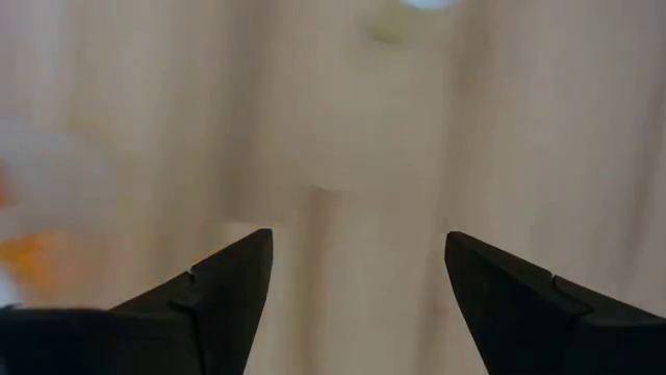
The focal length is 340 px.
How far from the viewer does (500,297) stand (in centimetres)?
7.9

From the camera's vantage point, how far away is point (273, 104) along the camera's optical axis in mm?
197

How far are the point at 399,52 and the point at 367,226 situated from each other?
10.5cm

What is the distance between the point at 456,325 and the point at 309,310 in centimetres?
9.7

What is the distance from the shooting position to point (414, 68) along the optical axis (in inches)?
7.81

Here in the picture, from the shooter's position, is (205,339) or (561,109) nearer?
(205,339)

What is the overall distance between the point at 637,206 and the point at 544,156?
73 millimetres

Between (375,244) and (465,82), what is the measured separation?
112 millimetres

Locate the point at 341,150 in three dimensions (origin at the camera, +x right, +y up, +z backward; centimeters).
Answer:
(0.4, 2.4, -20.2)

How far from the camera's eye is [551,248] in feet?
0.714

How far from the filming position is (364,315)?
0.712 ft

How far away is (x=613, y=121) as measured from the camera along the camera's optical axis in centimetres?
20.8

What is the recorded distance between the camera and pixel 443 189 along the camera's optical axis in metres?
0.209

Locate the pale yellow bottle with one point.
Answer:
(405,10)

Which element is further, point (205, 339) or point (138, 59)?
point (138, 59)

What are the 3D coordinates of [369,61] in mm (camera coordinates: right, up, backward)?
(20, 75, -197)

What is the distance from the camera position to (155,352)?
47 millimetres

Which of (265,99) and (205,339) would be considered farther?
(265,99)
